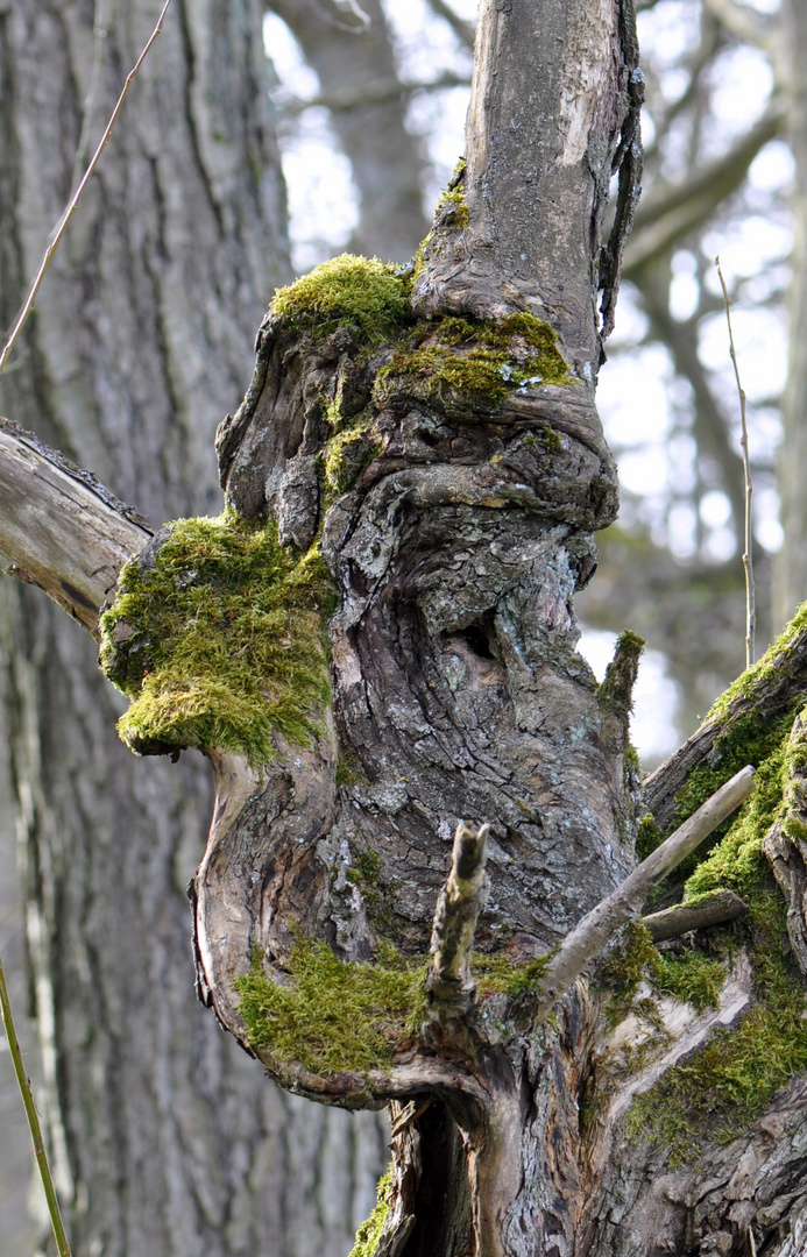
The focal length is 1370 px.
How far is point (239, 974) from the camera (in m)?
0.95
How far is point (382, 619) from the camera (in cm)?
113.8
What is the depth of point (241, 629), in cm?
110.4
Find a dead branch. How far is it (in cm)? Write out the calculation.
Position in the image: (638, 888)
Edge pixels: (540, 1008), (752, 769)
Span in the image = sqrt((752 - 540)^2 + (1008 - 769)^2) = 319 px
Actual span: about 20.7 cm
Depth = focal length * actual span / span in the image = 1370 * 20.7 / 319 = 88.9 cm
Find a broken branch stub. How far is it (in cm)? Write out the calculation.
Position in the image: (459, 915)
Edge pixels: (444, 1000), (473, 826)
Span in the image = sqrt((473 - 444)^2 + (1000 - 826)^2) = 176 px
Actual span: about 10.6 cm
Depth = focal length * actual span / span in the image = 1370 * 10.6 / 176 = 82.5 cm
